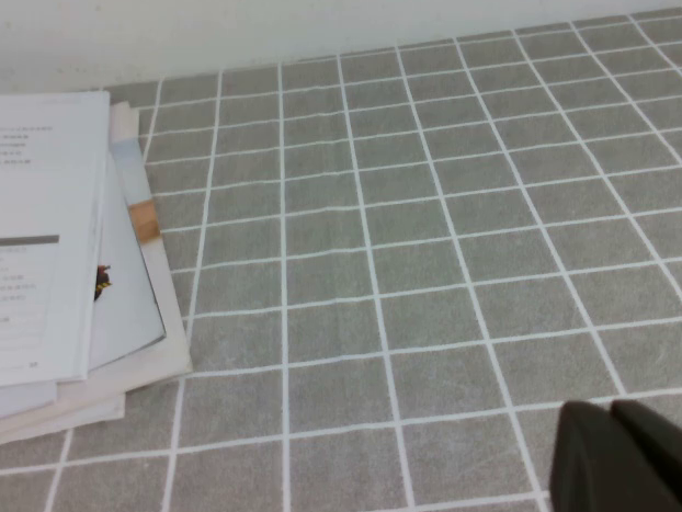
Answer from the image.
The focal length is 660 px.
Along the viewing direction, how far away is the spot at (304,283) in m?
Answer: 0.356 m
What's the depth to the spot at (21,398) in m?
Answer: 0.301 m
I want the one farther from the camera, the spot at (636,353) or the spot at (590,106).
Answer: the spot at (590,106)
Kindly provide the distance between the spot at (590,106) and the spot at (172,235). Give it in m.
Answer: 0.296 m
